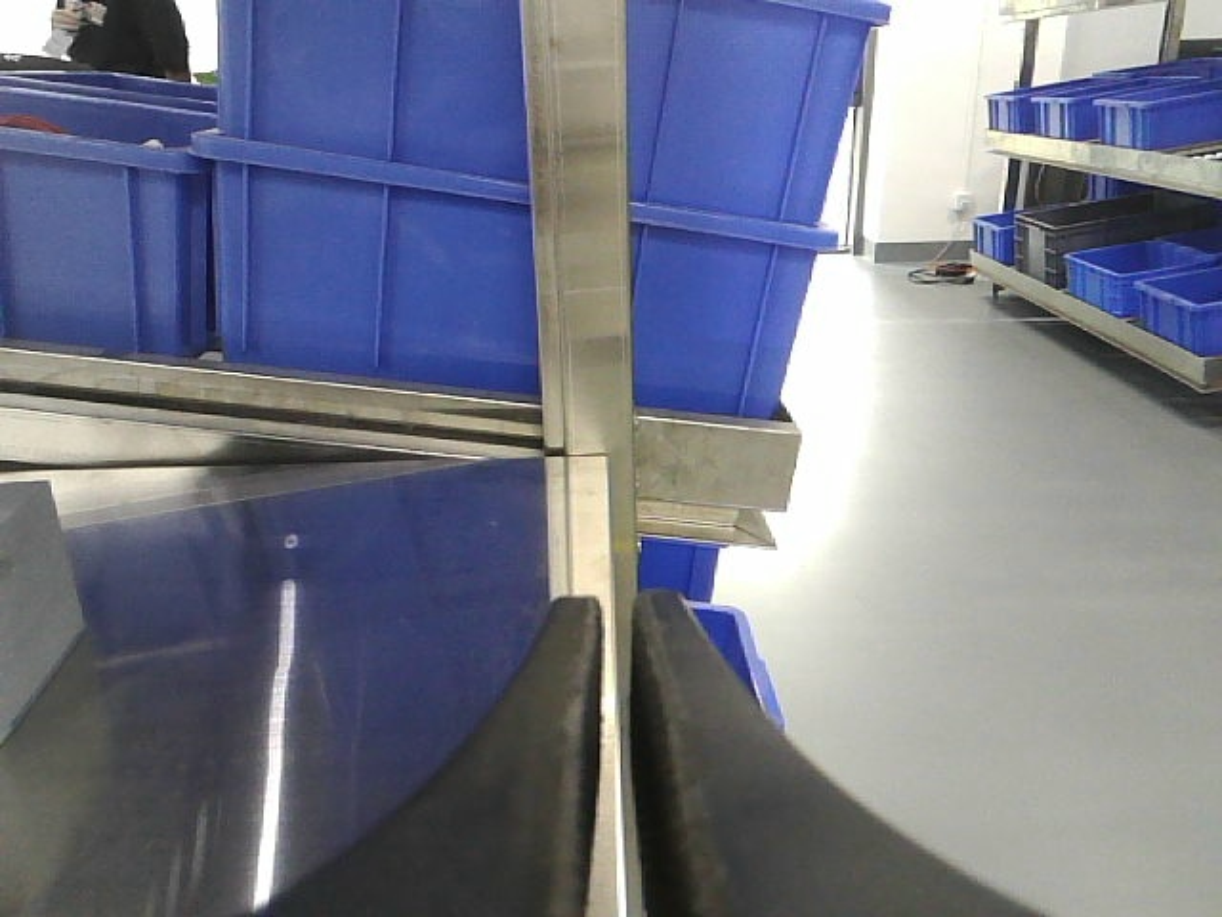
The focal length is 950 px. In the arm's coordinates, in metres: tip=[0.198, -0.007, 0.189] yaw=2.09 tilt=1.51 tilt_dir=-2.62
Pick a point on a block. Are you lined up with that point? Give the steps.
Block: pixel (31, 593)
Where the gripper would land if it went straight down: below the picture
Gap right in the picture ≈ -0.250 m
Gap up in the picture ≈ 0.254 m
Picture right, in the arm's axes = (cos(yaw), sin(yaw)) = (cos(2.09), sin(2.09)) = (-0.496, 0.868)
Picture up, in the arm's axes = (-sin(yaw), cos(yaw)) = (-0.868, -0.496)
Move = gap right × picture right + gap up × picture up = -0.250 × (-0.496, 0.868) + 0.254 × (-0.868, -0.496) = (-0.096, -0.343) m
New position = tip + move = (0.198, -0.007) + (-0.096, -0.343) = (0.102, -0.350) m
Distance to move = √((-0.096)² + (-0.343)²) = 0.356 m
Lined up (within 0.02 m)? 0.356 ≥ 0.02, so no
